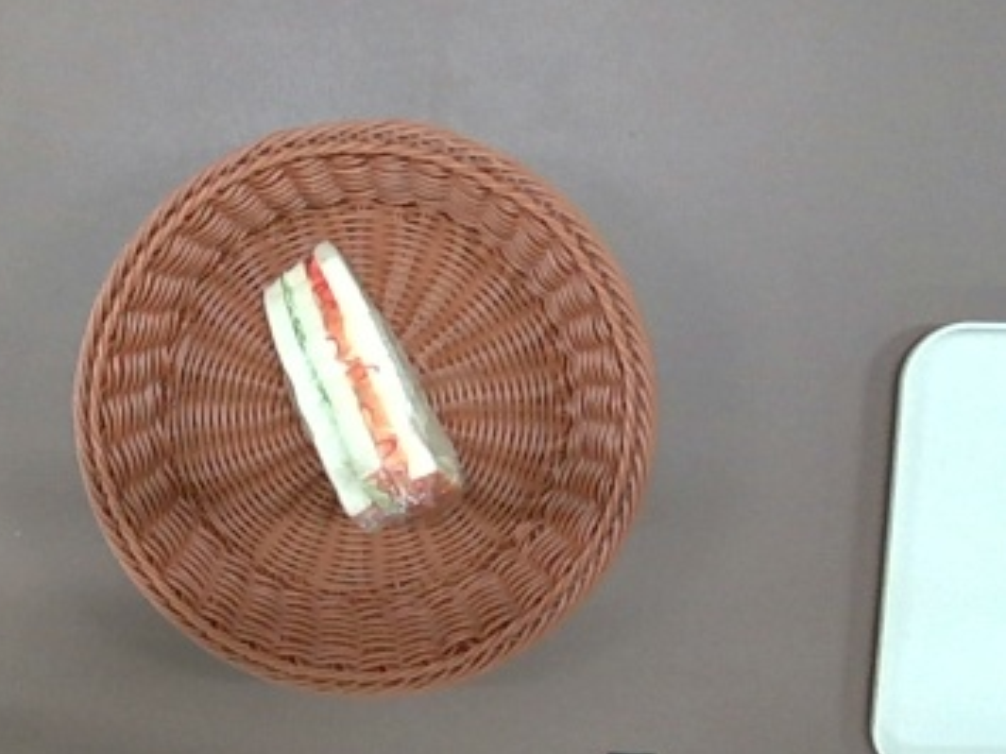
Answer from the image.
Is the 49 centimeters finger gap wide enough to fit the round reddish-brown wicker basket at pixel (165, 432)?
[A] Yes
[B] No
A
which way does the round reddish-brown wicker basket at pixel (165, 432) need to move to get to the sandwich? left or right?
[A] right
[B] left
A
